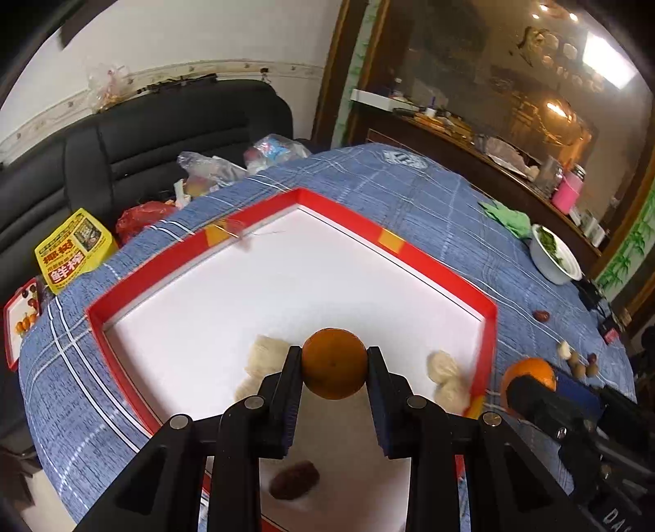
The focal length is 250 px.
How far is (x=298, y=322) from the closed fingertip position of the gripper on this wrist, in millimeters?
63

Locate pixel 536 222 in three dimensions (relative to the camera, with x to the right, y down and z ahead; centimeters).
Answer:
(69.4, -22.8, 60.8)

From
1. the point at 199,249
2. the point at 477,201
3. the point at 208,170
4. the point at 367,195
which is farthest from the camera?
the point at 208,170

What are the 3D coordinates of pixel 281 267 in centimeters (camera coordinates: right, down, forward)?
(-4.2, -2.1, 22.3)

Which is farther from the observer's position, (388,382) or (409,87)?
(409,87)

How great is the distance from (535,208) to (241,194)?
86.1 centimetres

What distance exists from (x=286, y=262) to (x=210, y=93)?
1.027m

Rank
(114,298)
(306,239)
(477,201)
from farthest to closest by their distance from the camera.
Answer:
(477,201) → (306,239) → (114,298)

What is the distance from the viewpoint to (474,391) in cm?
16.3

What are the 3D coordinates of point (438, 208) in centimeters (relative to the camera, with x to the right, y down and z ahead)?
(19.6, -14.7, 40.3)

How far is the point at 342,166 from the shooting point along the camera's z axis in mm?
417

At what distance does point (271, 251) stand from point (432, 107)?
3.396ft

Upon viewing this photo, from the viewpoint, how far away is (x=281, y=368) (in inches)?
5.38

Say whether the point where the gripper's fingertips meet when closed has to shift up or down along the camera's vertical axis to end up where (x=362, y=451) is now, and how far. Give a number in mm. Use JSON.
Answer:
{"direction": "down", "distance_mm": 66}

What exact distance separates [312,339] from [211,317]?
10.0cm

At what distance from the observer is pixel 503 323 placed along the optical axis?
0.245m

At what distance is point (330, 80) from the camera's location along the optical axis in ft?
3.157

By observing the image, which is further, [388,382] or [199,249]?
[199,249]

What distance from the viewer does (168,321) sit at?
160mm

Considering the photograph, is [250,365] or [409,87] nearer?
[250,365]

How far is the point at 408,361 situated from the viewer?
0.609ft

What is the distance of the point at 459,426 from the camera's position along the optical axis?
0.069 metres

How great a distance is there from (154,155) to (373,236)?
926 mm

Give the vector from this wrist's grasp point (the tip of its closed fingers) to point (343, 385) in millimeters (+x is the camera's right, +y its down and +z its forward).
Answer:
(7, 7, -25)

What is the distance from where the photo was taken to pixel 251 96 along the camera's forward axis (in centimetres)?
83.1

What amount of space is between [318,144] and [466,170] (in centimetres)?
85.9

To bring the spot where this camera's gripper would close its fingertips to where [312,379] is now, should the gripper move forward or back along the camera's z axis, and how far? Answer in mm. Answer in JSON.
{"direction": "back", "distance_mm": 23}
